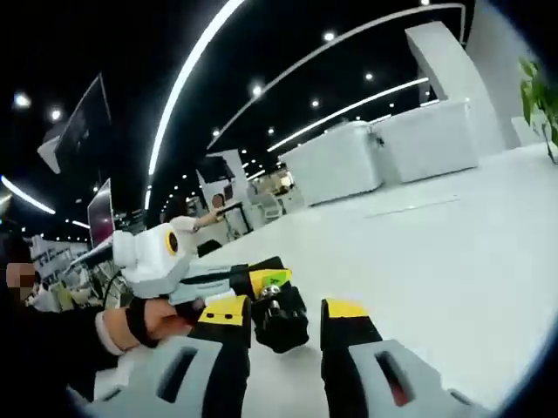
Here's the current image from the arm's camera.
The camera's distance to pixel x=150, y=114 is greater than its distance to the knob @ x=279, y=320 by 1.9 meters.
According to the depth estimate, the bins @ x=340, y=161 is 0.7 meters from the camera.
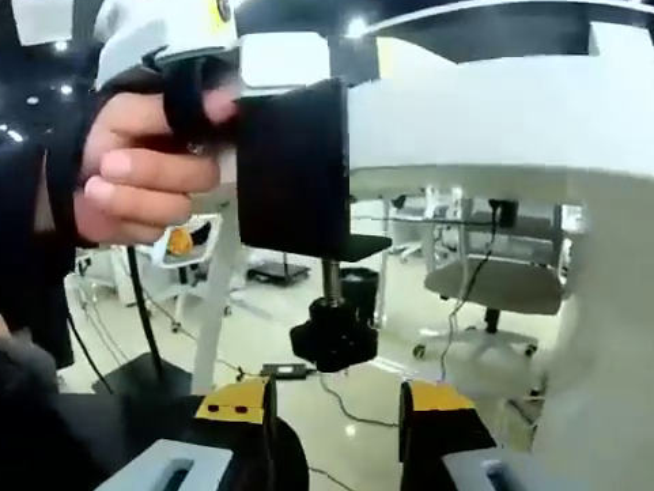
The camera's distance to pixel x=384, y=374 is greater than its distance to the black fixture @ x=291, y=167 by 1.0 meters.
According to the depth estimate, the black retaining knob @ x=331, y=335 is 0.1 meters from the camera.
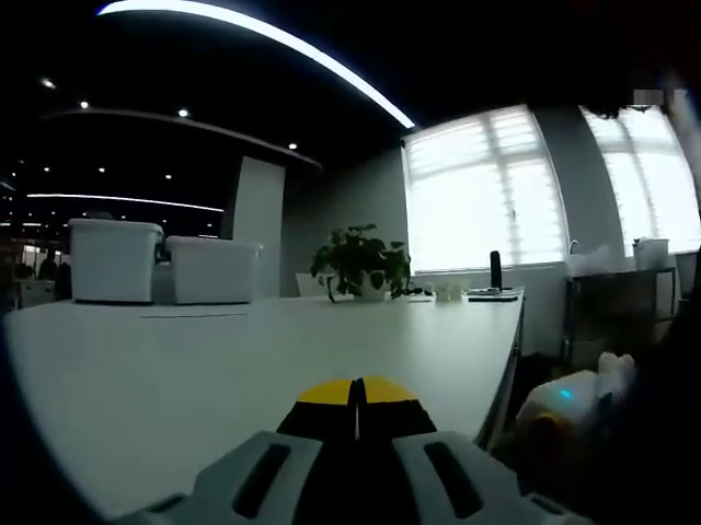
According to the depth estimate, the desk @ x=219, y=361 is 0.2 meters from the camera.
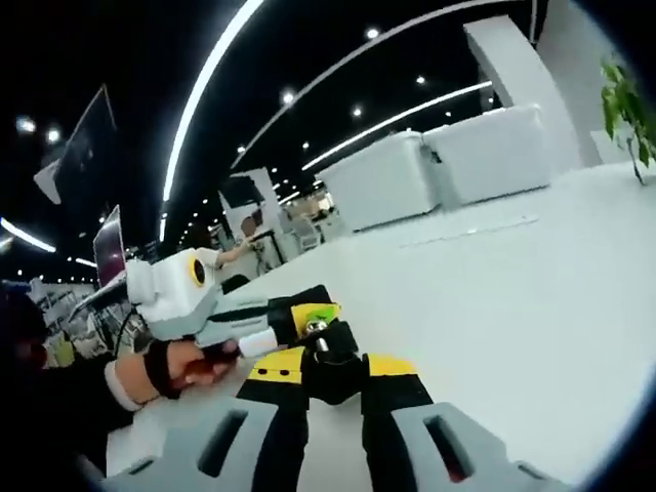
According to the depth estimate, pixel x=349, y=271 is 0.4 meters from the camera.
